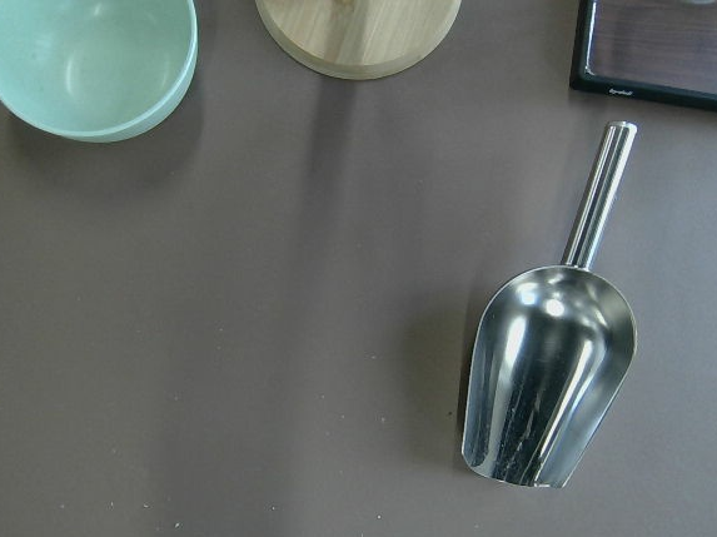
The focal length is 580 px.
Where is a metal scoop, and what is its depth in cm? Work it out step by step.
Position in the image: (553, 351)
Edges: (515, 278), (634, 338)
Apparent size = √((634 - 515)² + (338 - 278)²) = 133 px
True size ≈ 8.2 cm
Depth = focal length × true size / apparent size = 580 × 8.2 / 133 = 35.8 cm
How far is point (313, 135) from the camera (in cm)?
40.8
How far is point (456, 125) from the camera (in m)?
0.410
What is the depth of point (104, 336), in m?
0.394
